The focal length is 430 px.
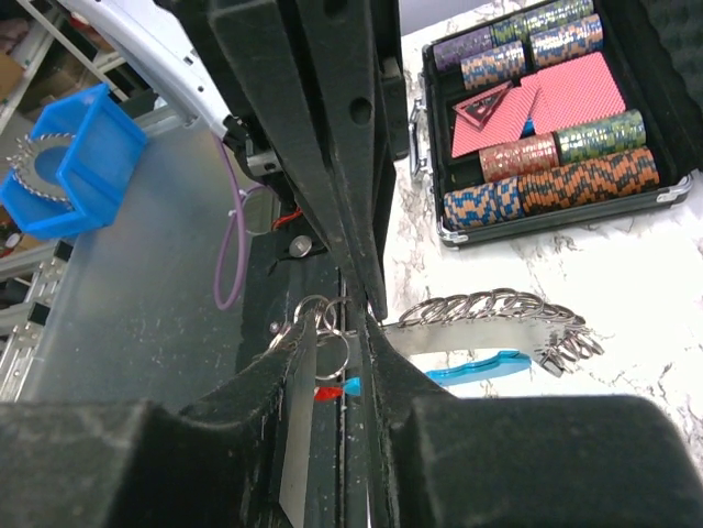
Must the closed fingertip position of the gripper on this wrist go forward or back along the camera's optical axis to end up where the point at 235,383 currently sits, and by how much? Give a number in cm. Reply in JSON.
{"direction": "back", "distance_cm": 5.9}

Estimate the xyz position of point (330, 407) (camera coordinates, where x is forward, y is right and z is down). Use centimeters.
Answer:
(41.5, -2.3, 13.6)

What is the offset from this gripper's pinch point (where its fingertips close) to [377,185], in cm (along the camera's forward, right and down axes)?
(2.5, 1.5, -5.2)

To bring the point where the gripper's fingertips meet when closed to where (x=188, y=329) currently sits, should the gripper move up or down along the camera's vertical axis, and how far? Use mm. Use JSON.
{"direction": "down", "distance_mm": 59}

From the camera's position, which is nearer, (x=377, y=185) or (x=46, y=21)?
(x=377, y=185)

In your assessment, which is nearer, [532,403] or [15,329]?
[532,403]

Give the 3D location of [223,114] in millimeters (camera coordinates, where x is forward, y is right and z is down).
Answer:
(428, -131, -151)

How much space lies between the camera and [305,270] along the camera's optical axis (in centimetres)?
50.2

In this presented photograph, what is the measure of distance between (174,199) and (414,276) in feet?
1.429

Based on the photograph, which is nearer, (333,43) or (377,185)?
(333,43)

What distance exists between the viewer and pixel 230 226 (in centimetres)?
58.7

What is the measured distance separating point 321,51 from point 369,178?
0.045m

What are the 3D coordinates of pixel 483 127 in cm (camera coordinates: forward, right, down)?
(46.2, 13.9, -15.0)

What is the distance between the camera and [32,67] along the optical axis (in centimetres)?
210.0

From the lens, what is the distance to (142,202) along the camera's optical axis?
713mm

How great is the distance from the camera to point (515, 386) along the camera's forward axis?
1.162ft

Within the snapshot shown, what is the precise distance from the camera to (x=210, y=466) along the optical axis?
5.1cm

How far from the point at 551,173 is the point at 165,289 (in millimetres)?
495

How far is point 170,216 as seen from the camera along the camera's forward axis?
662mm

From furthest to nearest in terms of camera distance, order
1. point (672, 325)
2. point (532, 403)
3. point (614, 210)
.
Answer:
point (614, 210)
point (672, 325)
point (532, 403)

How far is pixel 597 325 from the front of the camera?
351 mm

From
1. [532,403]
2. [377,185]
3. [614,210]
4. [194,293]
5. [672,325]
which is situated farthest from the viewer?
[194,293]

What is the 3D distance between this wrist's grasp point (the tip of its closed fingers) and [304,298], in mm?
332

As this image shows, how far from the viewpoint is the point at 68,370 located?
596 mm

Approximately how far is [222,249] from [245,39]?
466 mm

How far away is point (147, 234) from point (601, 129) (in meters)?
0.615

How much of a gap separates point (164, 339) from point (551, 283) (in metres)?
0.455
